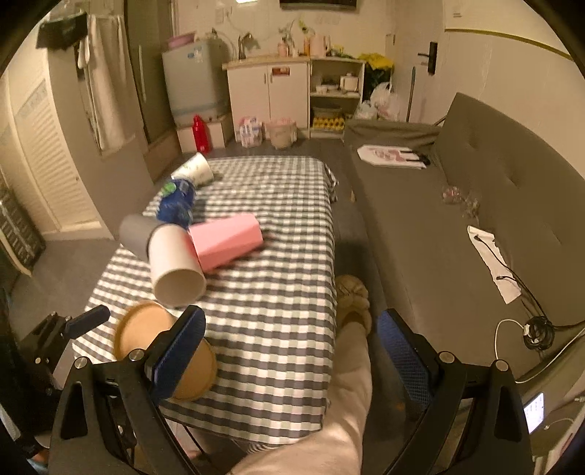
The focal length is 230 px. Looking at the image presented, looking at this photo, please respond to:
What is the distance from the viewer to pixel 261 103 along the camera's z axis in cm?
169.7

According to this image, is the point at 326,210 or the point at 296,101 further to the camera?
the point at 296,101

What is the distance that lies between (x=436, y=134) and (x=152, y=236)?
1.352 m

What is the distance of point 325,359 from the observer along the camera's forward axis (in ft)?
0.742

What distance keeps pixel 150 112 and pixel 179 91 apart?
327mm

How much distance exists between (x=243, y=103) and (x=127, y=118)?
40.73 inches

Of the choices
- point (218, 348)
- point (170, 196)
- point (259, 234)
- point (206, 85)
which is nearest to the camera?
point (218, 348)

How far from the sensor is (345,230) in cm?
111.9

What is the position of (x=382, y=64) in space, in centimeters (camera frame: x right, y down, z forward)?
(81.6, -162.9, 141.5)

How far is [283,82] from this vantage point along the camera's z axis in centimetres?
155.6

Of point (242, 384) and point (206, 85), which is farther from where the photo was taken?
point (206, 85)

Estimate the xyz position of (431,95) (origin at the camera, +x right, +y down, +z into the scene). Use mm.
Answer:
(938, -1012, 1052)

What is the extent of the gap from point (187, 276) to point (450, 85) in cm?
154.9

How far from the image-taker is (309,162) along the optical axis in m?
0.533

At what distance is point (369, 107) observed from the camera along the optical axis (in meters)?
1.658

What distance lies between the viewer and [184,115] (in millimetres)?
1645

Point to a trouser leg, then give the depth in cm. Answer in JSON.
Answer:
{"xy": [340, 398], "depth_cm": 32.2}

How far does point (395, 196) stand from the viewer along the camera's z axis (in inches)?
30.50
